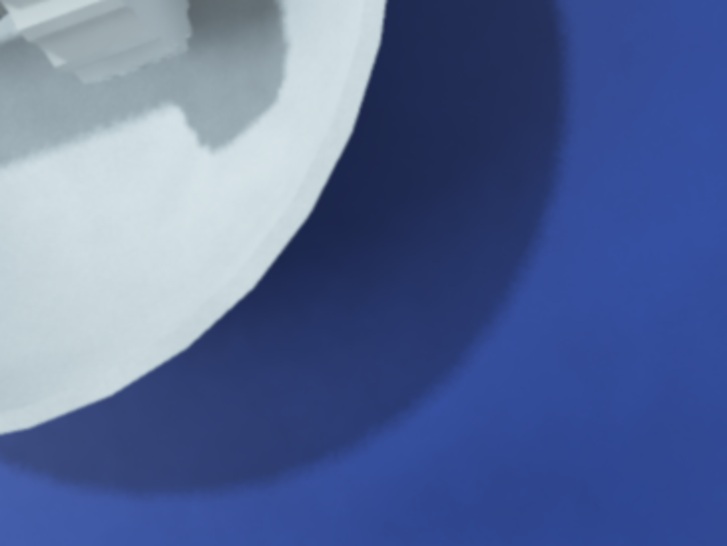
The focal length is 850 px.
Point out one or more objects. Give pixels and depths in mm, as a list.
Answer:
- bowl (80, 196): 168 mm

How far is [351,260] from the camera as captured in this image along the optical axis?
167 millimetres

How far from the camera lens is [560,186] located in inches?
6.31

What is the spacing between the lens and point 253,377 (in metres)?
0.172

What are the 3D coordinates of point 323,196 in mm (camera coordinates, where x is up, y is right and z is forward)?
(15, -8, 166)

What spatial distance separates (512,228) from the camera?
0.532ft

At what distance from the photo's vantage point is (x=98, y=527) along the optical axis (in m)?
0.179

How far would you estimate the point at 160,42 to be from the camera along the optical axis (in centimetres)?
13.5

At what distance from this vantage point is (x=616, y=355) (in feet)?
0.531

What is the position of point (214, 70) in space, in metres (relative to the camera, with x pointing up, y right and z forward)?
(0.038, -0.028, 0.161)

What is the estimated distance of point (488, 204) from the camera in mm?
162

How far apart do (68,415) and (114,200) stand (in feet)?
0.149
